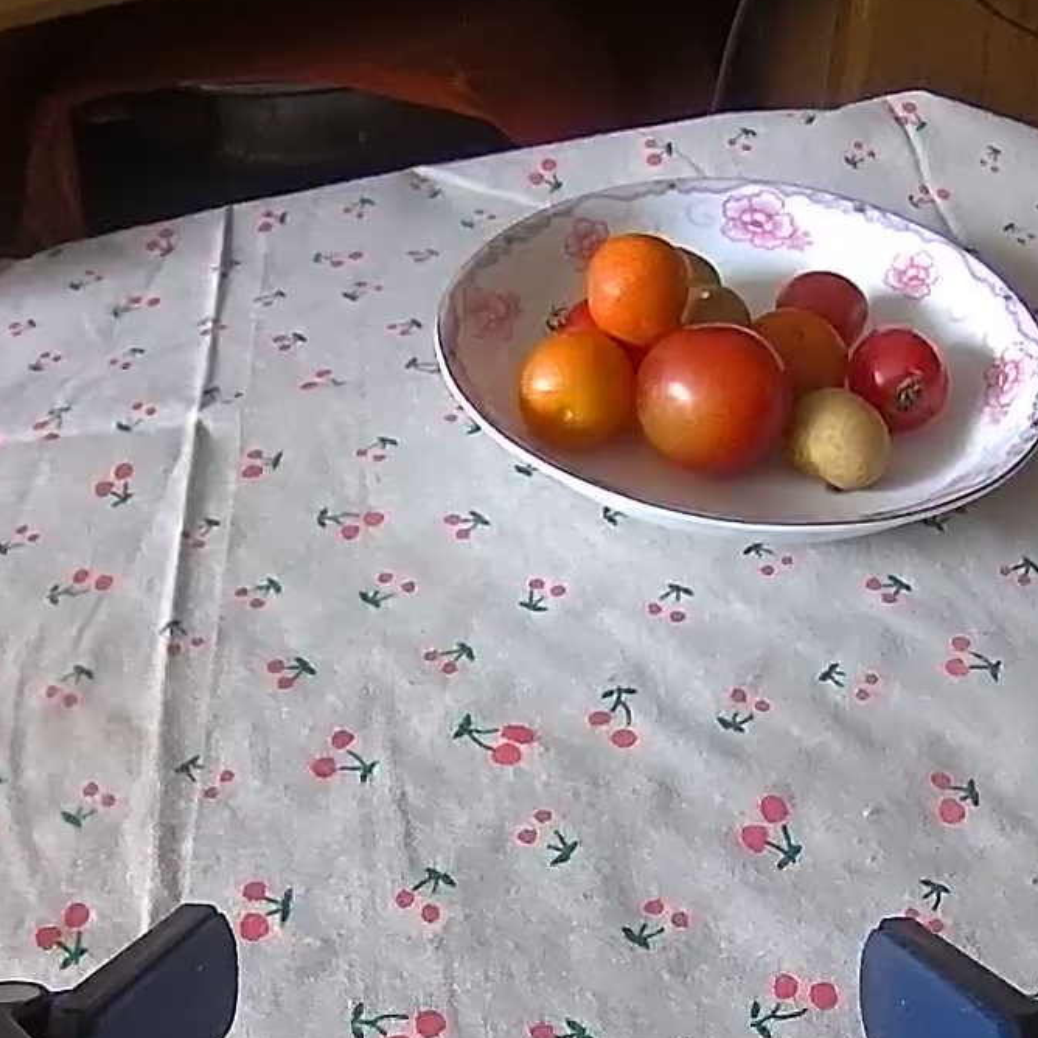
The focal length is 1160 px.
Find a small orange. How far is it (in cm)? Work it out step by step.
Location: (631, 278)
Edge pixels: (585, 290), (689, 290)
Span in pixels = 689 - 585 = 104 px
True span ≈ 2.9 cm
Depth = focal length · true span / span in pixels = 1160 · 2.9 / 104 = 32.3 cm
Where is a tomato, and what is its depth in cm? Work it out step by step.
Location: (709, 390)
Edge pixels: (636, 399), (790, 399)
Span in pixels = 790 - 636 = 154 px
True span ≈ 4.1 cm
Depth = focal length · true span / span in pixels = 1160 · 4.1 / 154 = 30.9 cm
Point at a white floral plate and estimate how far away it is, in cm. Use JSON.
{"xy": [760, 236], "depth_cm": 39.0}
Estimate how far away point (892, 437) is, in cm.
33.4
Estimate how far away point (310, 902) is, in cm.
24.6
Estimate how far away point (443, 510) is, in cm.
32.9
